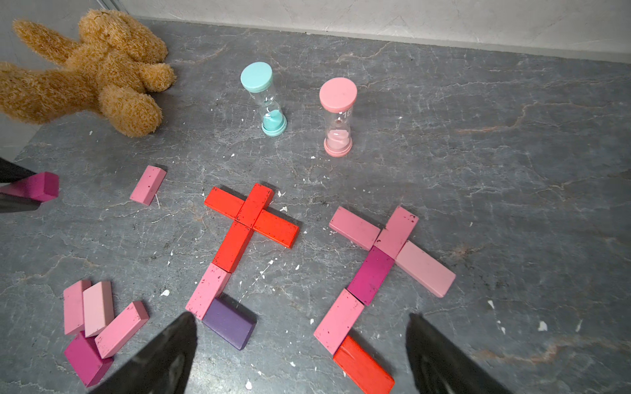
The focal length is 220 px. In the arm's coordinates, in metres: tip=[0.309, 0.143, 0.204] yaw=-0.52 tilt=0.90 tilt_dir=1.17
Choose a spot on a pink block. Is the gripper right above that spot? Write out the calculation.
Pink block: at (340, 317)
Spot straight below the gripper: (326, 312)
Offset right in the picture ≈ 0.016 m
Offset up in the picture ≈ -0.005 m
Picture right, in the arm's axes = (cos(yaw), sin(yaw)) = (cos(-0.52), sin(-0.52)) = (0.868, -0.497)
Picture up, in the arm's axes = (-sin(yaw), cos(yaw)) = (0.497, 0.868)
Move = offset right × picture right + offset up × picture up = 0.016 × (0.868, -0.497) + (-0.005) × (0.497, 0.868) = (0.011, -0.012) m
Goal = tip + move = (0.309, 0.143) + (0.011, -0.012) = (0.320, 0.131) m
Length of the move = √(0.011² + (-0.012)²) = 0.016 m
Lined up (within 0.02 m)? 0.016 < 0.02, so yes
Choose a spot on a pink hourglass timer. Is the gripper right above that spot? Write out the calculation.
Pink hourglass timer: at (338, 91)
Spot straight below the gripper: (326, 312)
Offset right in the picture ≈ 0.026 m
Offset up in the picture ≈ 0.221 m
Picture right, in the arm's axes = (cos(yaw), sin(yaw)) = (cos(-0.52), sin(-0.52)) = (0.868, -0.497)
Picture up, in the arm's axes = (-sin(yaw), cos(yaw)) = (0.497, 0.868)
Move = offset right × picture right + offset up × picture up = 0.026 × (0.868, -0.497) + 0.221 × (0.497, 0.868) = (0.132, 0.179) m
Goal = tip + move = (0.309, 0.143) + (0.132, 0.179) = (0.441, 0.322) m
Length of the move = √(0.132² + 0.179²) = 0.222 m
Lined up (within 0.02 m)? 0.222 ≥ 0.02, so no
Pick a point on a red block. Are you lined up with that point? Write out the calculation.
Red block: at (259, 199)
Spot straight below the gripper: (326, 312)
Offset right in the picture ≈ -0.092 m
Offset up in the picture ≈ 0.136 m
Picture right, in the arm's axes = (cos(yaw), sin(yaw)) = (cos(-0.52), sin(-0.52)) = (0.868, -0.497)
Picture up, in the arm's axes = (-sin(yaw), cos(yaw)) = (0.497, 0.868)
Move = offset right × picture right + offset up × picture up = -0.092 × (0.868, -0.497) + 0.136 × (0.497, 0.868) = (-0.012, 0.164) m
Goal = tip + move = (0.309, 0.143) + (-0.012, 0.164) = (0.297, 0.307) m
Length of the move = √((-0.012)² + 0.164²) = 0.164 m
Lined up (within 0.02 m)? 0.164 ≥ 0.02, so no
